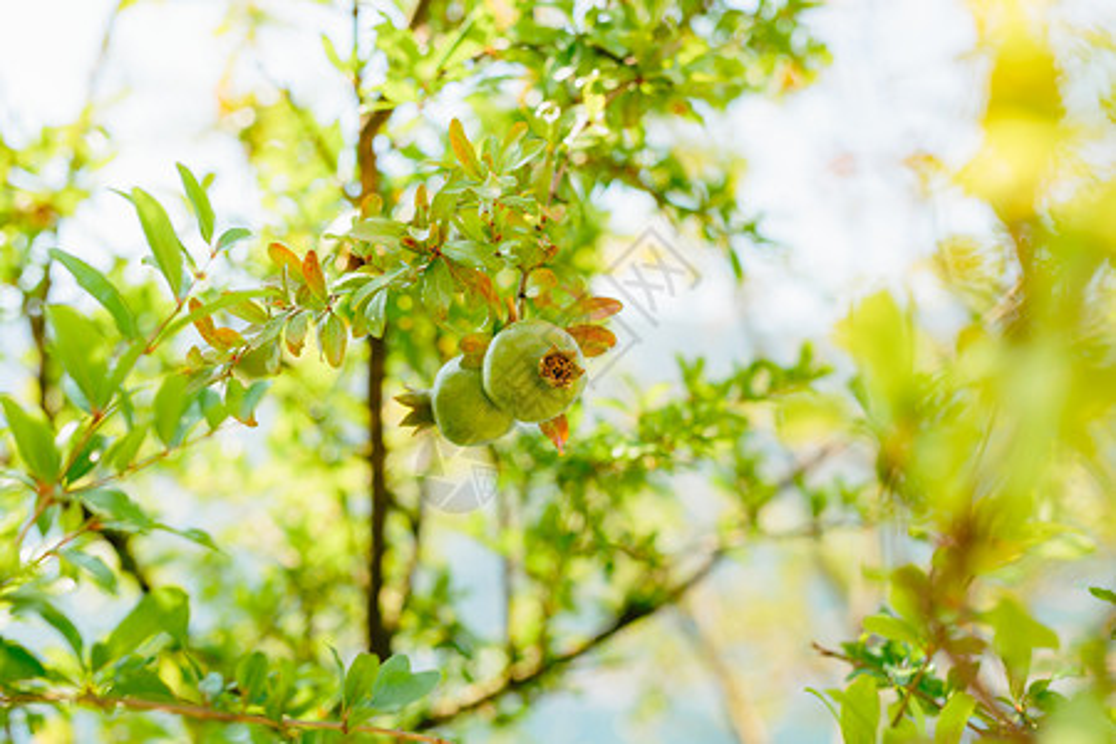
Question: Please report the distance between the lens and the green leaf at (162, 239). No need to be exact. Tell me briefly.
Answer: I'd estimate 565 millimeters.

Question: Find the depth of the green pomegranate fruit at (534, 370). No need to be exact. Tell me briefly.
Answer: The green pomegranate fruit at (534, 370) sits about 570 millimeters away.

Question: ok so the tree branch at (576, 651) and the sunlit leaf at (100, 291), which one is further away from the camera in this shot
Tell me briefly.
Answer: The tree branch, it's more distant.

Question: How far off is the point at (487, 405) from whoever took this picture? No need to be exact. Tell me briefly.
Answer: 597 millimeters.

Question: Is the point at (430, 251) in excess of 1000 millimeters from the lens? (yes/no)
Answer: No.

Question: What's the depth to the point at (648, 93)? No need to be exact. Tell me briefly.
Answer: It's roughly 740 millimeters from the lens.

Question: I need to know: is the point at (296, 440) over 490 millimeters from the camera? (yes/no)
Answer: Yes.

